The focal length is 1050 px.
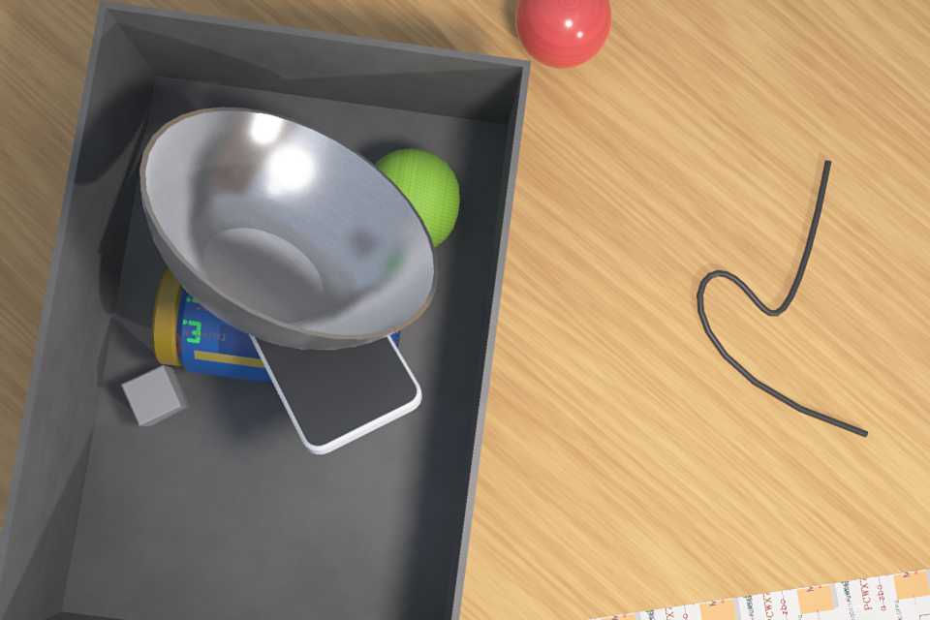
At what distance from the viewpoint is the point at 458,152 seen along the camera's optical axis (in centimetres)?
74.2

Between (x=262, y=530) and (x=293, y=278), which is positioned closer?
(x=293, y=278)

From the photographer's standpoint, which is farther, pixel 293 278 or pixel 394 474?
pixel 394 474

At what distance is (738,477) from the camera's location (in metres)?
0.72

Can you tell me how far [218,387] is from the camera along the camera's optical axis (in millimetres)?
716

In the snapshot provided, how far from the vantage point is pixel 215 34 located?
64.4 centimetres

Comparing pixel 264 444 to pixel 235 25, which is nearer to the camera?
pixel 235 25

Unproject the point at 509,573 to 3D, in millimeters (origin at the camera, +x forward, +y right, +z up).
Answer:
(711, 30, -178)

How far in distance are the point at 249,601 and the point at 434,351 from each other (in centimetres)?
20.8

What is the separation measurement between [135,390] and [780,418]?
438 millimetres

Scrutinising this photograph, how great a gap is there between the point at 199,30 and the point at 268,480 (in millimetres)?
296

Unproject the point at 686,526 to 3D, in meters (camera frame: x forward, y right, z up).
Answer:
(0.719, 0.152, -0.148)

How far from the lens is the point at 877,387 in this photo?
736mm

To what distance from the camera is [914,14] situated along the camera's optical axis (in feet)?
2.53

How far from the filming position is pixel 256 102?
0.74 metres

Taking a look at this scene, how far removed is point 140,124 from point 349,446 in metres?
0.26

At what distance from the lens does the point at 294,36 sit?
630 millimetres
